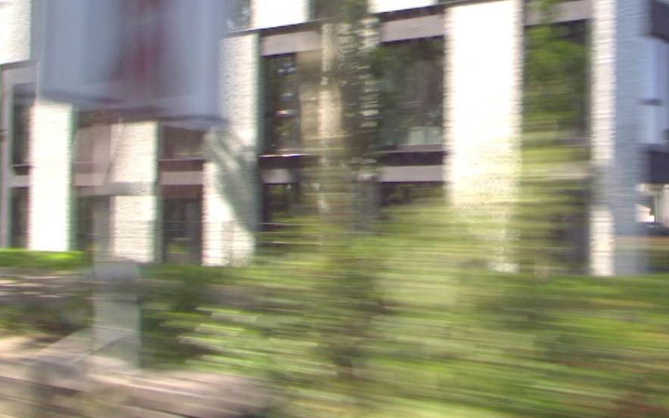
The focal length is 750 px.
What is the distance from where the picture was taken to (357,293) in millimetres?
5519

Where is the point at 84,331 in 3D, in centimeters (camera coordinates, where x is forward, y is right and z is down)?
(813, -249, 120)

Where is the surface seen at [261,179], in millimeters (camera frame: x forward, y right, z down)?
(22055, -2018, -822)

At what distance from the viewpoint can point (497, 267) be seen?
338 cm

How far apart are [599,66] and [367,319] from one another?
516 inches

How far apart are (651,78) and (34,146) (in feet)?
68.5

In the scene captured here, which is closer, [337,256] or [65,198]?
[337,256]

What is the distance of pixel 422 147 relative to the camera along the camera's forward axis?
19134 mm

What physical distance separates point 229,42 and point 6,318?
5.80 meters

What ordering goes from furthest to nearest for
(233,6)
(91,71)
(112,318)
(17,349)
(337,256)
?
(17,349)
(112,318)
(337,256)
(233,6)
(91,71)

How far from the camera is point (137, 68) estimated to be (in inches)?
177

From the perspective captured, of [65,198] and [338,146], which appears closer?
[338,146]

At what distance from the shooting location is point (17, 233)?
95.4ft

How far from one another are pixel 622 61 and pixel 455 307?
14.0 metres

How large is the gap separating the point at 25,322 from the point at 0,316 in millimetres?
615

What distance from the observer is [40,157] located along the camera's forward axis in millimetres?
27835

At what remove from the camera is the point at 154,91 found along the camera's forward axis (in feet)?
14.8

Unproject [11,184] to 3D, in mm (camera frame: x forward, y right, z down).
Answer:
(28938, -11364, -824)

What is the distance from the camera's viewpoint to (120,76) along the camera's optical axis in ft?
14.3

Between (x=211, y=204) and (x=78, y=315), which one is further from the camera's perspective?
(x=211, y=204)

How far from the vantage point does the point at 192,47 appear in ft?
15.4

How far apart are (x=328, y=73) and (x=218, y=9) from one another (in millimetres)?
1230

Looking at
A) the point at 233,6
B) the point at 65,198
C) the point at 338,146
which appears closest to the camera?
the point at 233,6
